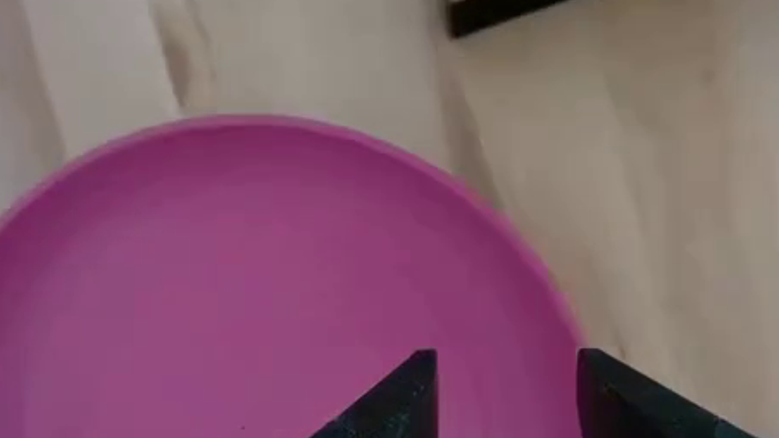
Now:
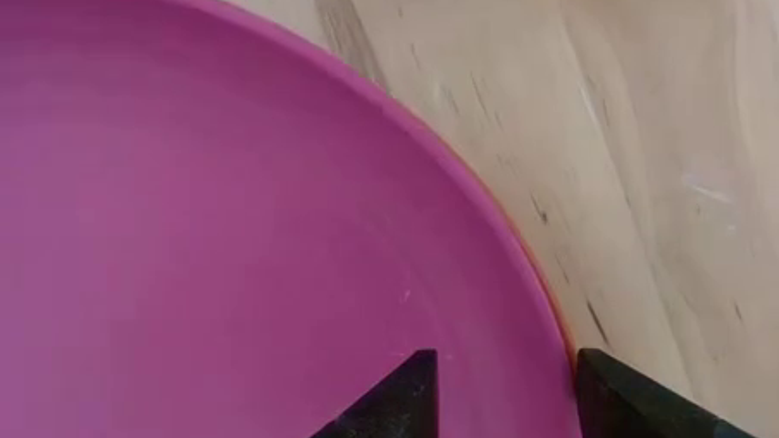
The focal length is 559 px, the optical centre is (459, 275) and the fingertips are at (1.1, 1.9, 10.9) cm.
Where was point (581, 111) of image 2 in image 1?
[621, 192]
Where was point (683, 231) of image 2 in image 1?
[689, 286]
